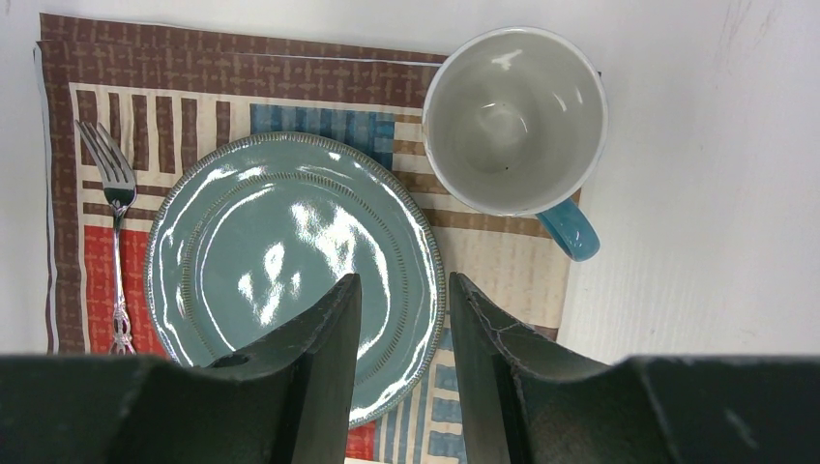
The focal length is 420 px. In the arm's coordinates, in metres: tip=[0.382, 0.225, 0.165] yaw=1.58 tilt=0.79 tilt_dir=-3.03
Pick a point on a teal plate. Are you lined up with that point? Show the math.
Teal plate: at (285, 215)
Where the gripper would land if lowered vertically: (425, 237)
Offset right in the picture ~ -0.101 m
Offset up in the picture ~ 0.014 m
Picture right, in the arm's axes = (cos(yaw), sin(yaw)) = (cos(1.58), sin(1.58)) = (-0.009, 1.000)
Picture up, in the arm's axes = (-sin(yaw), cos(yaw)) = (-1.000, -0.009)
Move = offset right * picture right + offset up * picture up = -0.101 * (-0.009, 1.000) + 0.014 * (-1.000, -0.009) = (-0.013, -0.101) m
Target = tip + move = (0.382, 0.225) + (-0.013, -0.101) = (0.369, 0.124) m
Distance to move = sqrt((-0.013)**2 + (-0.101)**2) = 0.102 m
Lined up (within 0.02 m)? 0.102 >= 0.02, so no
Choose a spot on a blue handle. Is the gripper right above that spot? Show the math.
Blue handle: at (565, 221)
Where the gripper would land if lowered vertically: (425, 237)
Offset right in the picture ~ 0.072 m
Offset up in the picture ~ 0.016 m
Picture right, in the arm's axes = (cos(yaw), sin(yaw)) = (cos(1.58), sin(1.58)) = (-0.009, 1.000)
Picture up, in the arm's axes = (-sin(yaw), cos(yaw)) = (-1.000, -0.009)
Move = offset right * picture right + offset up * picture up = 0.072 * (-0.009, 1.000) + 0.016 * (-1.000, -0.009) = (-0.017, 0.072) m
Target = tip + move = (0.382, 0.225) + (-0.017, 0.072) = (0.365, 0.297) m
Distance to move = sqrt((-0.017)**2 + 0.072**2) = 0.074 m
Lined up (within 0.02 m)? 0.074 >= 0.02, so no
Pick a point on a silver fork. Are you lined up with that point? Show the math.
Silver fork: at (103, 149)
Where the gripper would land if lowered vertically: (425, 237)
Offset right in the picture ~ -0.240 m
Offset up in the picture ~ 0.061 m
Picture right, in the arm's axes = (cos(yaw), sin(yaw)) = (cos(1.58), sin(1.58)) = (-0.009, 1.000)
Picture up, in the arm's axes = (-sin(yaw), cos(yaw)) = (-1.000, -0.009)
Move = offset right * picture right + offset up * picture up = -0.240 * (-0.009, 1.000) + 0.061 * (-1.000, -0.009) = (-0.059, -0.241) m
Target = tip + move = (0.382, 0.225) + (-0.059, -0.241) = (0.323, -0.016) m
Distance to move = sqrt((-0.059)**2 + (-0.241)**2) = 0.248 m
Lined up (within 0.02 m)? 0.248 >= 0.02, so no
